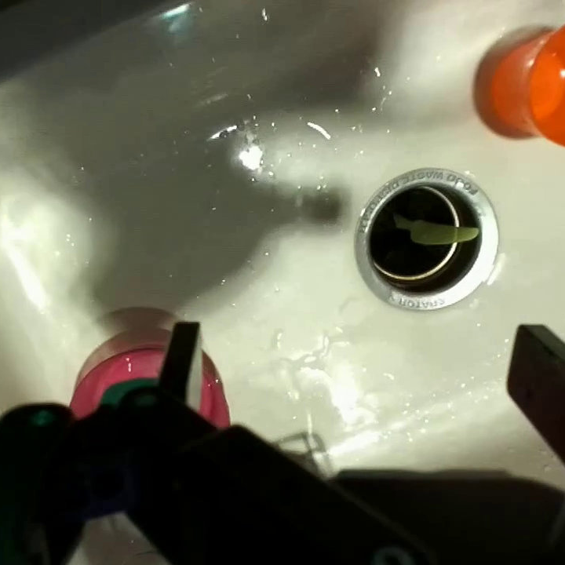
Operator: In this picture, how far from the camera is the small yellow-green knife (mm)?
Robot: about 456 mm
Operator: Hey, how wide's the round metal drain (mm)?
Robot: about 112 mm
